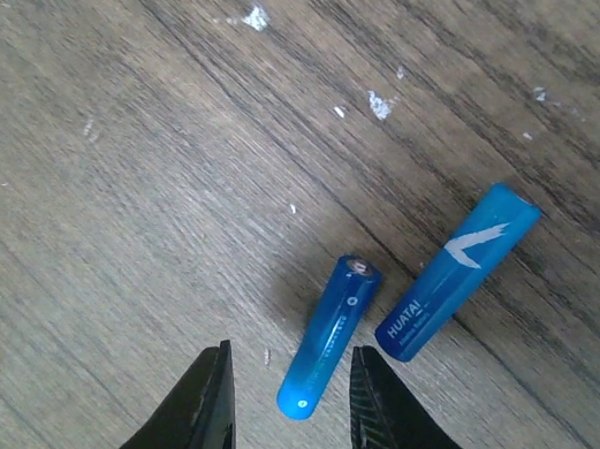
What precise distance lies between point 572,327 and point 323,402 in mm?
62

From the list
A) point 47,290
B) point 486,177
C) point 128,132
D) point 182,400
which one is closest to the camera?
point 182,400

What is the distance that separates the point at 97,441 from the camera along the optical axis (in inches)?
5.88

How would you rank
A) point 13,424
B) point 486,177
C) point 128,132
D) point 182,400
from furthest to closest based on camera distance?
point 13,424
point 128,132
point 486,177
point 182,400

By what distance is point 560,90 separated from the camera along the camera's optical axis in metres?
0.083

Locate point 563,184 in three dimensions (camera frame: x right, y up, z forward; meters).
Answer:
(0.052, 0.008, 0.088)

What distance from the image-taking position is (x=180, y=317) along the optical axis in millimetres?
124

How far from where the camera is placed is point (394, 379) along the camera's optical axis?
0.249ft

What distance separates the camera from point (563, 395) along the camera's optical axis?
10.0 centimetres

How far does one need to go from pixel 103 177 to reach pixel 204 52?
0.145 ft

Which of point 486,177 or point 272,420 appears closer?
point 486,177

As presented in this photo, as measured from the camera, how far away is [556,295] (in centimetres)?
9.4

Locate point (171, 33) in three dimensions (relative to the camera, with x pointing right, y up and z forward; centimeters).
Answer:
(-3.0, 4.4, 10.2)

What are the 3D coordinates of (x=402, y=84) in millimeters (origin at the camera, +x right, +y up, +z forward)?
(21, 29, 91)

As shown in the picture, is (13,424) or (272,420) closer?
(272,420)

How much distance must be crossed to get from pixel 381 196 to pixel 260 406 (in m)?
0.069

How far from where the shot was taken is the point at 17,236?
13.3cm

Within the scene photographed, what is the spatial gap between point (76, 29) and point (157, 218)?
5.0 cm

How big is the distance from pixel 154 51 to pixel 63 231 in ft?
0.194

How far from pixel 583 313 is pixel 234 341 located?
0.083 m

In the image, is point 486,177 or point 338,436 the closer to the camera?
point 486,177

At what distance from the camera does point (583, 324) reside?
9.4cm

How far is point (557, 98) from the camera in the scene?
84 millimetres
